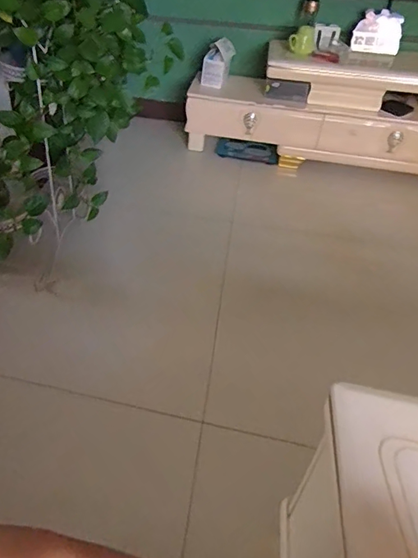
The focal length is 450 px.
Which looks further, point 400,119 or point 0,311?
point 400,119

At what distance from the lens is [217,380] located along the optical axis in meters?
1.57

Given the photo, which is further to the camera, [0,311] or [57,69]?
[0,311]

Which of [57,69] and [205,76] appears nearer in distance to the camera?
[57,69]

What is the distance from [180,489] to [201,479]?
0.05 m

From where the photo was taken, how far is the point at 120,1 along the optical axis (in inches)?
43.41

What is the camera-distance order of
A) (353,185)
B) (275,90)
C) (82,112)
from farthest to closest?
(353,185), (275,90), (82,112)

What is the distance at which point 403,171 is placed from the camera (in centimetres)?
191.9

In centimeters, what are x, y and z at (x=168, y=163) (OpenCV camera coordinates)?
(-19.4, -55.8, 207.7)

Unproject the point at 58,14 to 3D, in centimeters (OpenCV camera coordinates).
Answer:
(-33.3, -58.6, 87.5)

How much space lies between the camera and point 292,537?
89.6cm

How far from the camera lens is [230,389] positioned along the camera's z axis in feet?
5.15

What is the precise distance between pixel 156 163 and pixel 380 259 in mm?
1058

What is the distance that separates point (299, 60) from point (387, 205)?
0.71m

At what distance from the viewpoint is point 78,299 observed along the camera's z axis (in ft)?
4.67

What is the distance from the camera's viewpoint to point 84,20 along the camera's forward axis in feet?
3.17

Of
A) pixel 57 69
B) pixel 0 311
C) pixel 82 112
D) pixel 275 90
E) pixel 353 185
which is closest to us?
pixel 57 69

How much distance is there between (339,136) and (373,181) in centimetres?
24.6

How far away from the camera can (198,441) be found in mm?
1161

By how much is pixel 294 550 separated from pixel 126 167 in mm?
1639

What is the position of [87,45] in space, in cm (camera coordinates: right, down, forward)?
(-31.1, -60.1, 104.0)

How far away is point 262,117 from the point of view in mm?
1863

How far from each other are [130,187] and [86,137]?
90.9 centimetres
